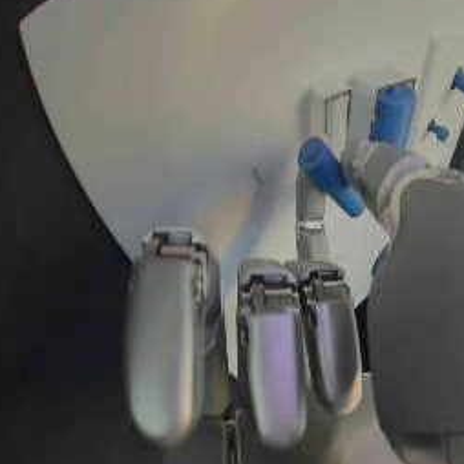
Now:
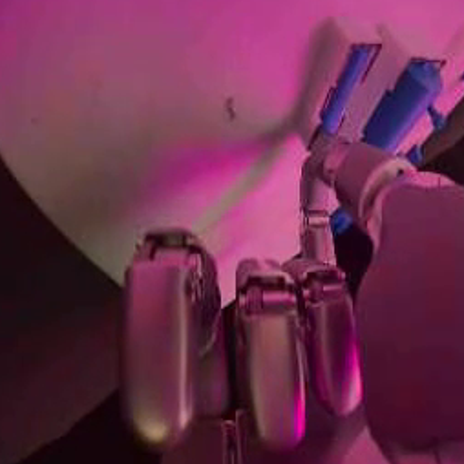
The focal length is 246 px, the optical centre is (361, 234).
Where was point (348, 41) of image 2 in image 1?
[322, 98]
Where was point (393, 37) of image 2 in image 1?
[360, 80]
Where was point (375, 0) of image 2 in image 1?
[335, 58]
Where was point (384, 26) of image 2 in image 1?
[351, 73]
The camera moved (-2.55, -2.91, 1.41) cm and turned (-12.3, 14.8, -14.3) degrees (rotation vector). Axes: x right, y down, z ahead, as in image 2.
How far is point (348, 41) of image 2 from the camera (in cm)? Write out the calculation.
Match in image 1: (322, 98)
Lens distortion: too large to triangulate
Estimated depth ≈ 8.4 cm
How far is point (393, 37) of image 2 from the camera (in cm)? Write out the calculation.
Match in image 1: (360, 80)
Lens distortion: too large to triangulate
Estimated depth ≈ 9.9 cm
